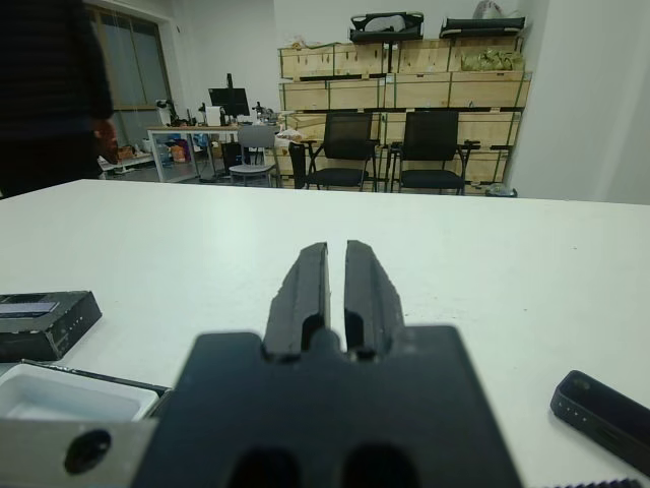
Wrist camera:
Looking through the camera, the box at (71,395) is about 6.5 in away.
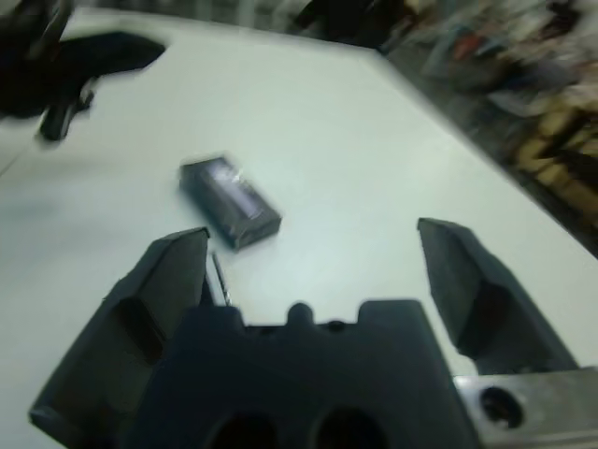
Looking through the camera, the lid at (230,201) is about 11.0 in away.
